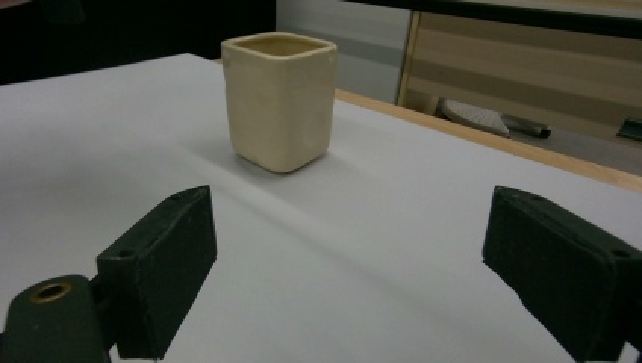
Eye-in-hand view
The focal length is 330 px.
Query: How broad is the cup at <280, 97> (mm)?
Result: 96 mm
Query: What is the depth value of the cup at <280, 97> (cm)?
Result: 25.6 cm
